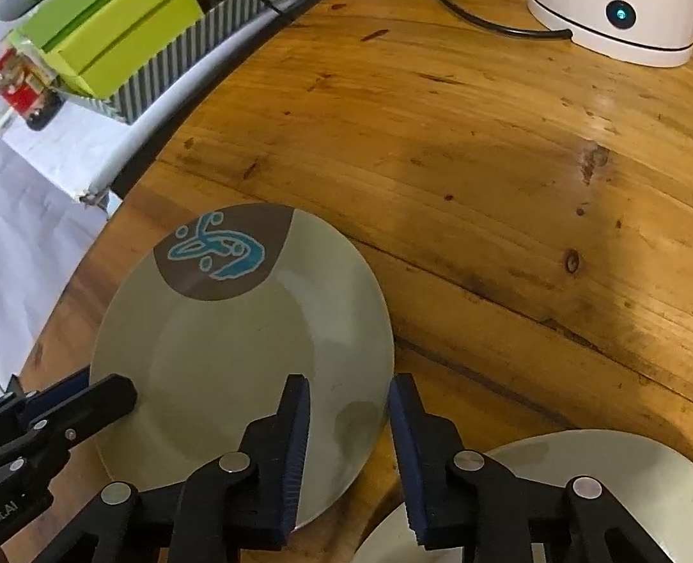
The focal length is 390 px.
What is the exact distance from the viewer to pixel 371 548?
0.344 ft

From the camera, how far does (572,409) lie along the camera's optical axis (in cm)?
12.2

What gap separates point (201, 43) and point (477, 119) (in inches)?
11.03

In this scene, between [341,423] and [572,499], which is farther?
[341,423]

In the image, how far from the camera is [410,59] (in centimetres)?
22.8

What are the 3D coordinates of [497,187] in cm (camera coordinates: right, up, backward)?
(7.0, 4.4, -17.0)

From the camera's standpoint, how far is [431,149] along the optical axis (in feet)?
0.622

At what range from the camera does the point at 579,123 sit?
0.569ft

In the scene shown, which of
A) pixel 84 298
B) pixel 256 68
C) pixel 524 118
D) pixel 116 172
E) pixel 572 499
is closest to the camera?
pixel 572 499

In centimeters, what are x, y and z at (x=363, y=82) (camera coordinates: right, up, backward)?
(1.1, 12.6, -22.8)

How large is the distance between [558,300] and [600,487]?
0.302ft

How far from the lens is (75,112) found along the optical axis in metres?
0.387

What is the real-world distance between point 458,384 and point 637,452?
7.2cm

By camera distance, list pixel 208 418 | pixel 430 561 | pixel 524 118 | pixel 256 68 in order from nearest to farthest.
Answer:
pixel 430 561, pixel 208 418, pixel 524 118, pixel 256 68

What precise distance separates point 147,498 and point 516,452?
103 mm

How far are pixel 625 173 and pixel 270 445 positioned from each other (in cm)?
19.4

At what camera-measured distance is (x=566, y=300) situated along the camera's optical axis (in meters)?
0.140

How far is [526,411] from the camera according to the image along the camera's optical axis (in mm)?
128

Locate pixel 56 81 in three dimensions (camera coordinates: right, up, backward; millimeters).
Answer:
(-434, 301, -413)

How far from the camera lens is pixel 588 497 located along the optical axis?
60 mm

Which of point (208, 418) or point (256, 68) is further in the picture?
point (256, 68)

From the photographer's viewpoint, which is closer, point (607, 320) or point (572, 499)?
point (572, 499)

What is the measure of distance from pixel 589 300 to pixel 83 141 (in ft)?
1.478
